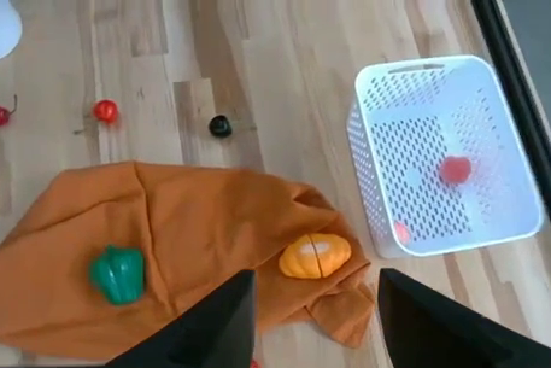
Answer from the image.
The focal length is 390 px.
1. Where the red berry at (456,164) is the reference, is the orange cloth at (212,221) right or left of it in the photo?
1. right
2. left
2. left
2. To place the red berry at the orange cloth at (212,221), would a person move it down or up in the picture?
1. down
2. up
1. down
